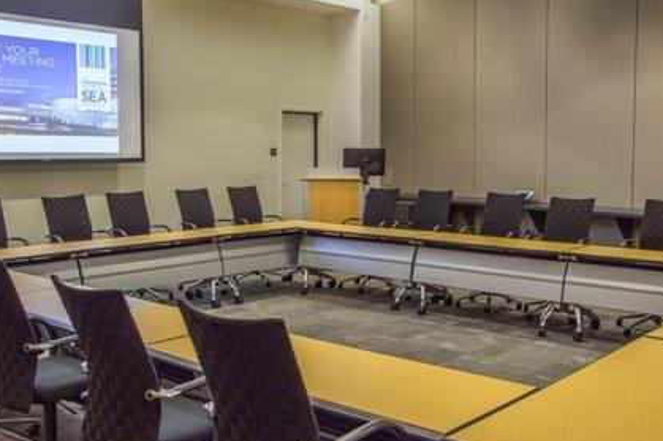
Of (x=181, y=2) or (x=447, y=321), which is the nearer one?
(x=447, y=321)

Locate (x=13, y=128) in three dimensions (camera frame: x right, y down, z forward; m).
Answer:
(-3.12, -0.90, 6.87)

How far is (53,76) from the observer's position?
711 centimetres

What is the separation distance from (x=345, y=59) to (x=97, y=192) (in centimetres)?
407

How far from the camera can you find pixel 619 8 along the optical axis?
7.39 metres

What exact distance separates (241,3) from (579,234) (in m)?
5.33

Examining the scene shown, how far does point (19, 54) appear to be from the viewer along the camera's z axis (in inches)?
269

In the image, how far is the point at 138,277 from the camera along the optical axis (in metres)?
5.64

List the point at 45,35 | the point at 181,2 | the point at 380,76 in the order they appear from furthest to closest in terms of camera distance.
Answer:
the point at 380,76, the point at 181,2, the point at 45,35

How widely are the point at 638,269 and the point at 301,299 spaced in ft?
10.2

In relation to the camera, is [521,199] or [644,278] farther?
[521,199]

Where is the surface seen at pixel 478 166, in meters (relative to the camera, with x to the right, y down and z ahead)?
(1.88, -0.69, 8.86)

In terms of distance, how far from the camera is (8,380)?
279 cm

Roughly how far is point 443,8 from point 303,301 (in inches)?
184

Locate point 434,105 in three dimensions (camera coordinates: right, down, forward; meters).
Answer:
(1.38, -1.55, 9.33)

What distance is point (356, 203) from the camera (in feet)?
28.8

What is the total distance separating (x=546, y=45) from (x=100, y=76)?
16.5 ft

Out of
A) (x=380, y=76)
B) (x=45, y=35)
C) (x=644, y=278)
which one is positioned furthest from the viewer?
(x=380, y=76)

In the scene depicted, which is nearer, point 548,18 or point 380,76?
point 548,18

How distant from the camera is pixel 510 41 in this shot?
8412 millimetres

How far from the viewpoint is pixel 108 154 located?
24.9 feet

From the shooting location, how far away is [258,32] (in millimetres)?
9199

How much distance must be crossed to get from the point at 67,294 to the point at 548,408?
1510mm
